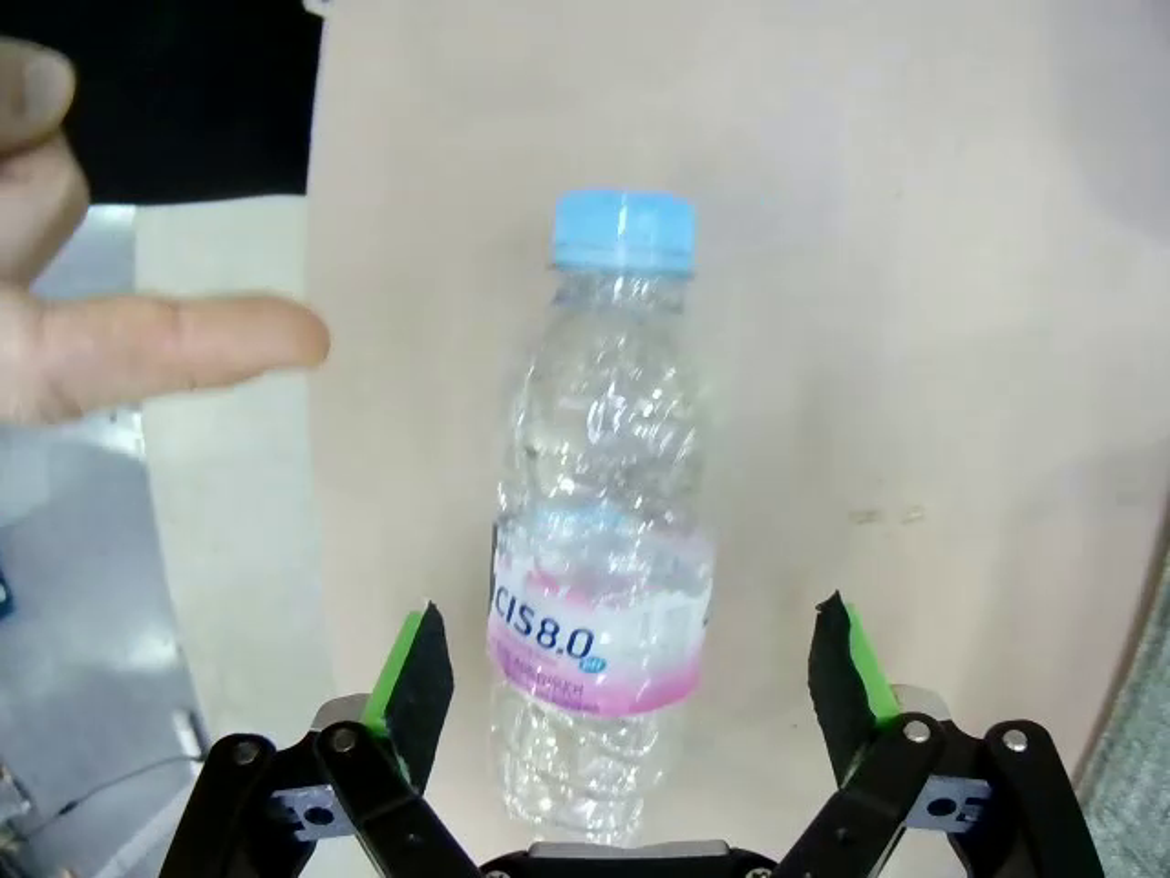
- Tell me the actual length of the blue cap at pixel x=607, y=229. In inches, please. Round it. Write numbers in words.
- One inch
